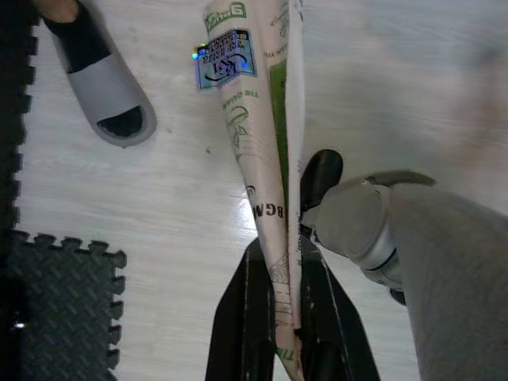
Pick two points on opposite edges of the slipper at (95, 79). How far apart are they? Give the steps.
Real size ≈ 10.2 cm
Edge pixels: (74, 92), (125, 63)
Size in the image = √((125 - 74)² + (92 - 63)²) = 59 px
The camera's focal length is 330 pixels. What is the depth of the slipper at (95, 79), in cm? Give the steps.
Depth = focal length · real size / size in the image = 330 · 10.2 / 59 = 57.1 cm
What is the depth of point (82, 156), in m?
0.603
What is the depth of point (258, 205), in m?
0.079
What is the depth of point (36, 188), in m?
0.606
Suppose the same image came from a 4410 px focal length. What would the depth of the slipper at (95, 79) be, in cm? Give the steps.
Depth = focal length · real size / size in the image = 4410 · 10.2 / 59 = 762.4 cm
